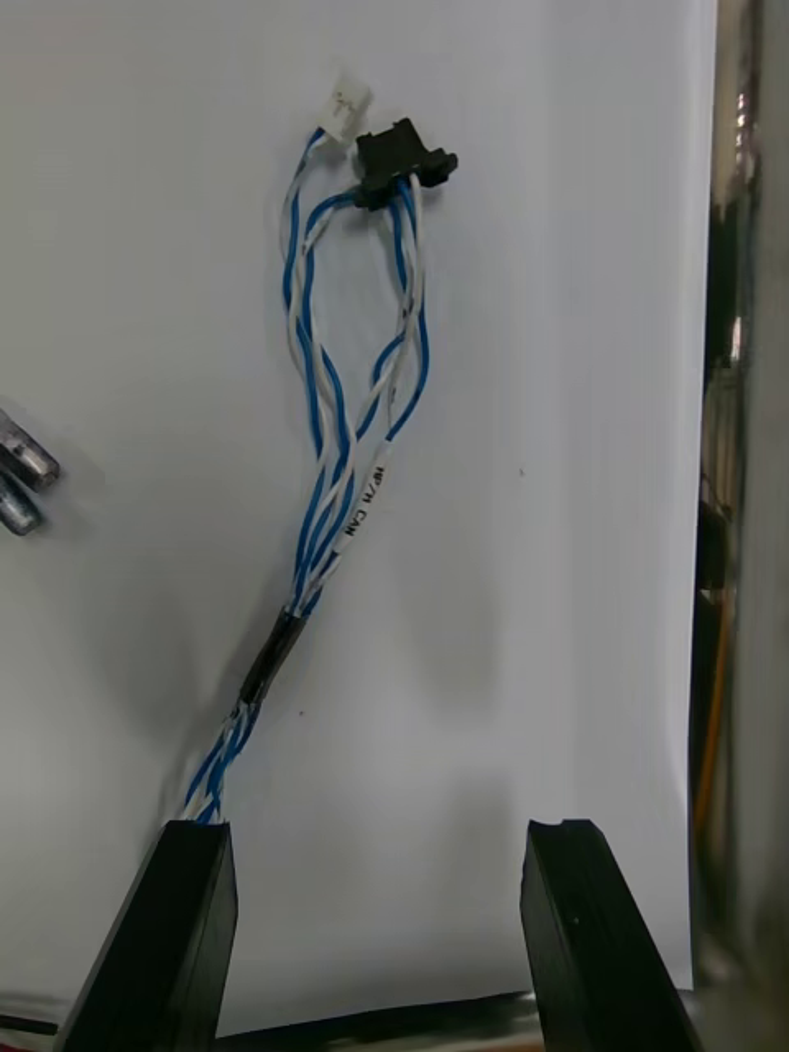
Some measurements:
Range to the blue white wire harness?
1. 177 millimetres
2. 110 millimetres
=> 2. 110 millimetres
